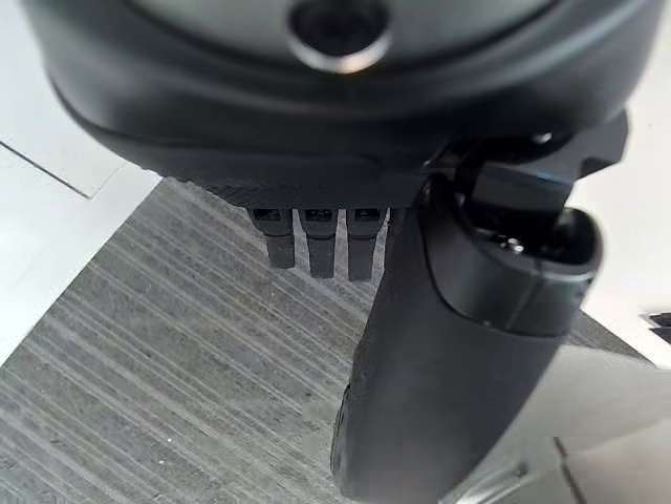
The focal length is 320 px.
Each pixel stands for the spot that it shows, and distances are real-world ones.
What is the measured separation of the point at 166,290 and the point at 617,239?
693 millimetres

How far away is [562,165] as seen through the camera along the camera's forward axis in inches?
2.02

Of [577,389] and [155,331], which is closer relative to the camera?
[577,389]

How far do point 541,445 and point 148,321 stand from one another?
57.6cm

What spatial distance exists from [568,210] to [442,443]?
56 mm

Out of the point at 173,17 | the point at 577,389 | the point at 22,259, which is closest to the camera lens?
the point at 173,17

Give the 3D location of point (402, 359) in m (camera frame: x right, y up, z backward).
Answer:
(0.011, -0.020, -0.067)

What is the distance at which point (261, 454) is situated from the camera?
0.521 m

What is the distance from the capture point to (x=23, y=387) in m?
0.467

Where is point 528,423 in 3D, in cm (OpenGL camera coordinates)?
(7.9, -7.0, -13.9)

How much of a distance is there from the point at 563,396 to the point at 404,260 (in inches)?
5.30

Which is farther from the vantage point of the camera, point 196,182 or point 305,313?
point 305,313

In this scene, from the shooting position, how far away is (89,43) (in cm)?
4.4

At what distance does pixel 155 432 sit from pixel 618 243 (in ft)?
2.408

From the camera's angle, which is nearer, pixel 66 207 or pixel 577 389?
pixel 577 389

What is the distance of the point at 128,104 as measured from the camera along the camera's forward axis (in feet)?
0.165

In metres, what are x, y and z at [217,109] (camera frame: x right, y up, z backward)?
(-0.021, 0.024, -0.050)

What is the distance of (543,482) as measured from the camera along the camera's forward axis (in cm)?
13.3

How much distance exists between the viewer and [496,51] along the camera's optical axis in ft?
0.139

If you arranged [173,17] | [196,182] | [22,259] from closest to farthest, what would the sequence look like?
[173,17]
[196,182]
[22,259]

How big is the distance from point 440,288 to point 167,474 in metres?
0.608

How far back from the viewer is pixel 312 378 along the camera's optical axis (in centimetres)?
55.6

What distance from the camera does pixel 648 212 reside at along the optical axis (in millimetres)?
368
